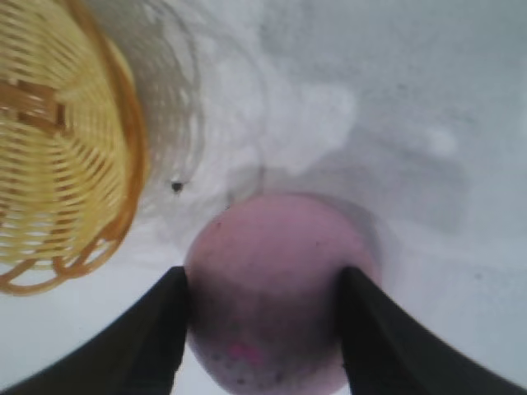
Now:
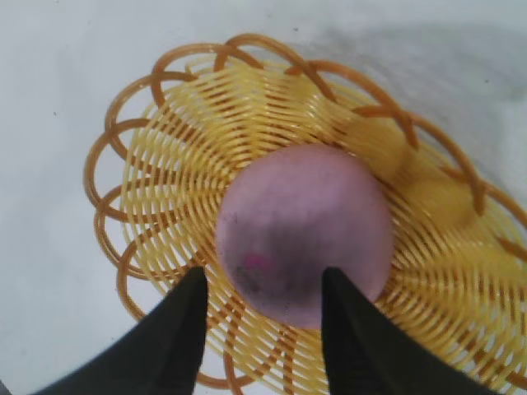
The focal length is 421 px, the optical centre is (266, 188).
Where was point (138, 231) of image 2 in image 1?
out of view
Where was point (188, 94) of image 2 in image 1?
out of view
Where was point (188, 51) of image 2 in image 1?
out of view
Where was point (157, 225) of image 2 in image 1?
out of view
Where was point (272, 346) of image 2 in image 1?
out of view
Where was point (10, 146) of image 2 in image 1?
out of view
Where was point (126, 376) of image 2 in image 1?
on the gripper
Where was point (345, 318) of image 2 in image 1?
on the gripper
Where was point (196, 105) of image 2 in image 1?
out of view
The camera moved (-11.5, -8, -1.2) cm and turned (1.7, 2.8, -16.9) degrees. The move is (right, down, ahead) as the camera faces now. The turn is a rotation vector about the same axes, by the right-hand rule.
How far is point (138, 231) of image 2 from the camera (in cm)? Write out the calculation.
In image 1: out of view, so can't triangulate
Depth by eye ~ 16.9 cm
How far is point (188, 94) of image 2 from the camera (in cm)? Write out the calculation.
In image 1: out of view, so can't triangulate
Depth by eye ~ 15.0 cm
